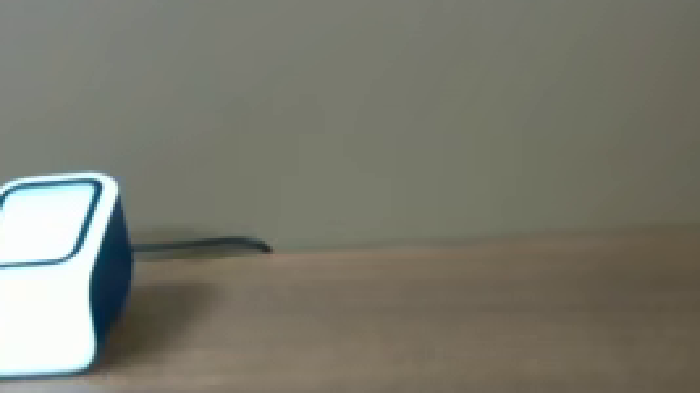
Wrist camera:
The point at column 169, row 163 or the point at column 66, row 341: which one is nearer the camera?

The point at column 66, row 341

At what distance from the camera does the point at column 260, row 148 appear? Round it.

~62cm

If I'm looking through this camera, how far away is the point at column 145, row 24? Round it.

~59cm

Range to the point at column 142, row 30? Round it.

~59cm

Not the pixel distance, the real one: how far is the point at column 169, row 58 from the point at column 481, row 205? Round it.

~24cm

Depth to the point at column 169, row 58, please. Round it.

~60cm

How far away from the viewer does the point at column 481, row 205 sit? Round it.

~62cm

